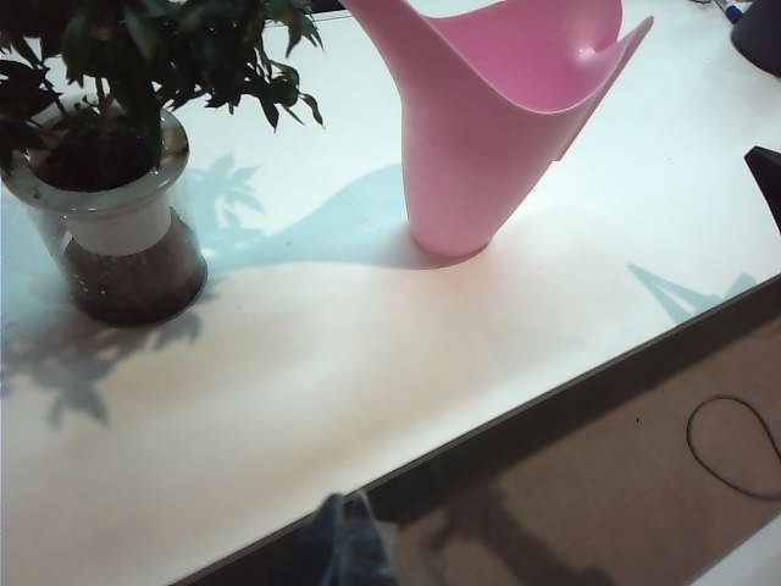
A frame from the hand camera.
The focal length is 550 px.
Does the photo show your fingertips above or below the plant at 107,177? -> below
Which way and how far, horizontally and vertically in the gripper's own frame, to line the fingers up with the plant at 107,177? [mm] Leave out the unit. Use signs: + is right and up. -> (-177, -26)
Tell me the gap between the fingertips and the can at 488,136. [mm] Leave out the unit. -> 320
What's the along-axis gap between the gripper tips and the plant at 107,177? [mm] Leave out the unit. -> 274
